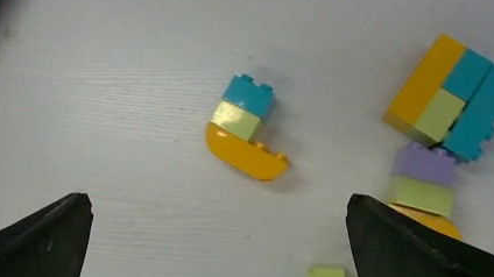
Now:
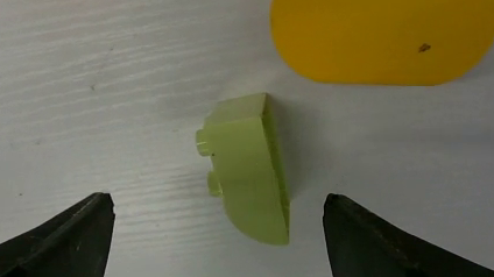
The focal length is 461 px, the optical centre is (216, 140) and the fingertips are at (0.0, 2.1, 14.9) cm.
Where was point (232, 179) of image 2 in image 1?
out of view
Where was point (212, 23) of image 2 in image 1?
[323, 222]
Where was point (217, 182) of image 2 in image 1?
out of view
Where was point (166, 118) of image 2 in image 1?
[284, 263]
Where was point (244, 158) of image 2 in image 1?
out of view
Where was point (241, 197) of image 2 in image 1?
out of view
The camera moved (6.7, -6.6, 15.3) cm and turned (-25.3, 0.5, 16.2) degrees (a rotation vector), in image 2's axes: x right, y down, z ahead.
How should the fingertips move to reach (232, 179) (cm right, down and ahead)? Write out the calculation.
In image 1: out of view, so can't triangulate
Depth by eye ≈ 15.1 cm
Right of the camera = (x - centre x) × depth / focal length = (232 - 216) × 15.1 / 461 = 0.5 cm
Down from the camera = (y - centre y) × depth / focal length = (179 - 140) × 15.1 / 461 = 1.3 cm
Offset = (right, down, depth) - fingertips = (0.5, 1.3, 15.1) - (0.0, 2.1, 14.9) = (0.5, -0.8, 0.2) cm
Would closing now pinch that exact spot? maybe
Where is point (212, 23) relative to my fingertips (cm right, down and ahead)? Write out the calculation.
In image 1: (323, 222)
Lens distortion: small
Corrected for the turn = (323, 222) rotated by (25.3, -0.5, -16.2) degrees = (312, -17)
Parallax in x = 312 - 212 = 100 px
Pixels from centre = 312 - 216 = 96 px
Depth = (focal length × move right - pixels from centre × move ahead) / parallax = (461 × 6.7 - 96 × 15.3) / 100 = (3088.7 - 1468.8) / 100 = 1619.9 / 100 = 16.2 cm
Right of the camera = (x - centre x) × depth / focal length = (212 - 216) × 16.2 / 461 = -0.1 cm
Down from the camera = (y - centre y) × depth / focal length = (23 - 140) × 16.2 / 461 = -4.1 cm
Offset = (right, down, depth) - fingertips = (-0.1, -4.1, 16.2) - (0.0, 2.1, 14.9) = (-0.1, -6.2, 1.3) cm
Would closing now pinch that exact spot? no
